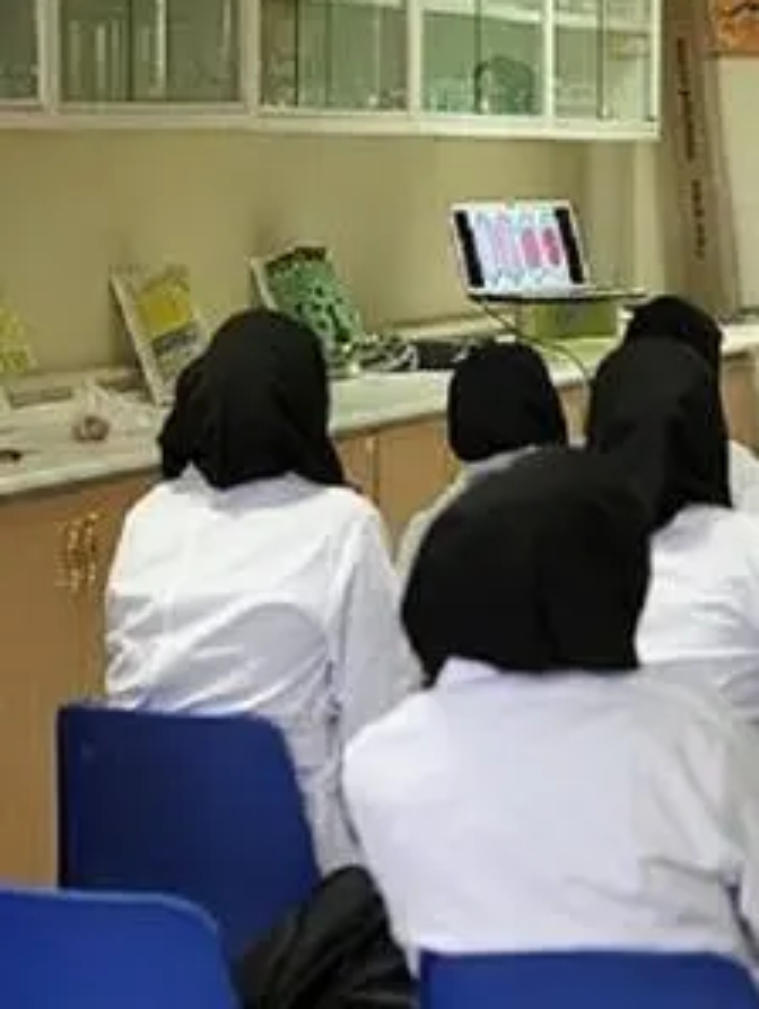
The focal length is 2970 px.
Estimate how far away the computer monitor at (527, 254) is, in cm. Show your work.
Edge pixels: (456, 246), (583, 246)
Real span ~ 35.7 cm
Span in the image = 583 - 456 = 127 px
Distance = focal length * real span / span in the image = 2970 * 35.7 / 127 = 834.9 cm
